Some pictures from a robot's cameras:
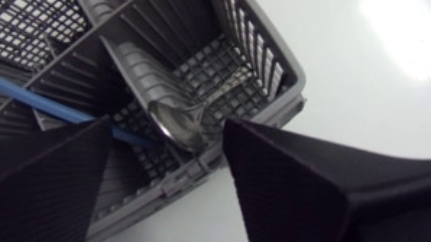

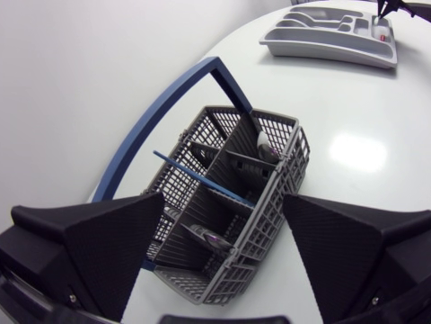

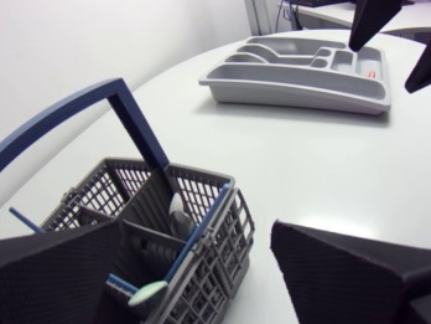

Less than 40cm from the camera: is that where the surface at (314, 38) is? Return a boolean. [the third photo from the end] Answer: true
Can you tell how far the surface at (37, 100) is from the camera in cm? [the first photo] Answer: 14.1
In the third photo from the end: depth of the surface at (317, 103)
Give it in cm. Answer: 23.3
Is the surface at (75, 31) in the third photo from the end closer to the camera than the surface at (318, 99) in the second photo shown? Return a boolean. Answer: true
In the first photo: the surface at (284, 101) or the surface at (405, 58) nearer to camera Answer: surface at (284, 101)
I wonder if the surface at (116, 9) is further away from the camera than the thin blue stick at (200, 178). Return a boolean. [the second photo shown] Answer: true
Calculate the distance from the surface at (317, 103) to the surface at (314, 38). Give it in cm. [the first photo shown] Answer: 4.9
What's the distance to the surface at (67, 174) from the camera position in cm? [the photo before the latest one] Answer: 49.3
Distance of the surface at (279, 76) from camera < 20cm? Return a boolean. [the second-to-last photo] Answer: false
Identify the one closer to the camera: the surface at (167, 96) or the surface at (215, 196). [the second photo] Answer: surface at (167, 96)
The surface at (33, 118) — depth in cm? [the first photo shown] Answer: 16.3
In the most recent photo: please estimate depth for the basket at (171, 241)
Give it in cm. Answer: 19.1
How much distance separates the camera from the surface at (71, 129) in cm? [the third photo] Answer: 61.7
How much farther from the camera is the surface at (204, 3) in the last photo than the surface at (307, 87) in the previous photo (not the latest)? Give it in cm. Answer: 59.8
